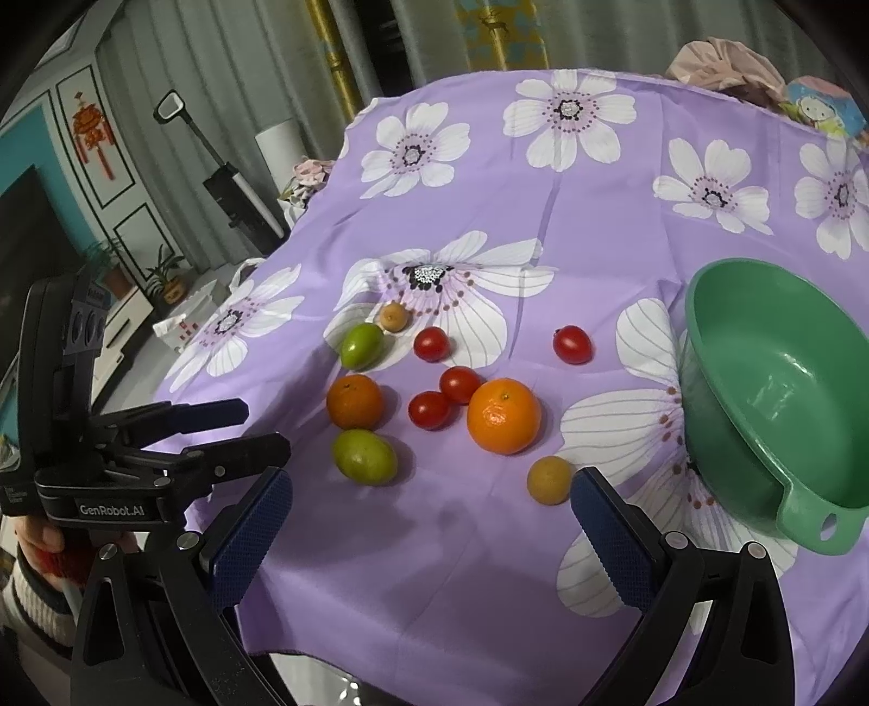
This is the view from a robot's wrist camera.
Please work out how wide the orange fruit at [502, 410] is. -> 4.3 centimeters.
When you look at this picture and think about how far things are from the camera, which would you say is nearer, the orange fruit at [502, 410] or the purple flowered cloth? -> The orange fruit.
